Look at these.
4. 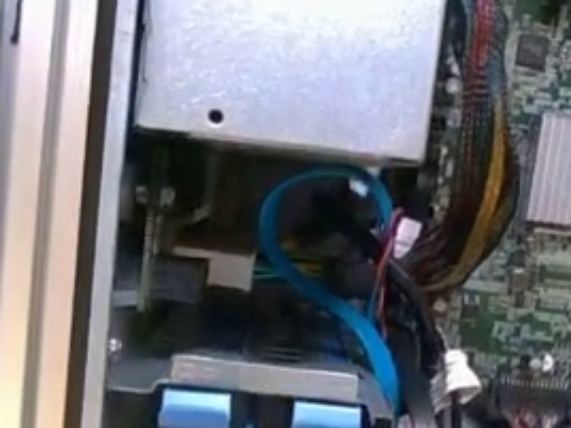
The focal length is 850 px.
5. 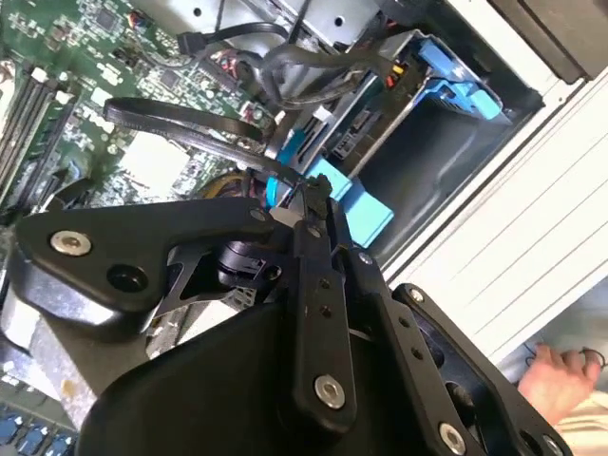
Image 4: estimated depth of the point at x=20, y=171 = 35cm
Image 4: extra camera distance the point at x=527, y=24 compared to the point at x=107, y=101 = 15cm
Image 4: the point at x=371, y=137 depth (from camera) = 18cm
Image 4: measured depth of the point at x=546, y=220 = 32cm
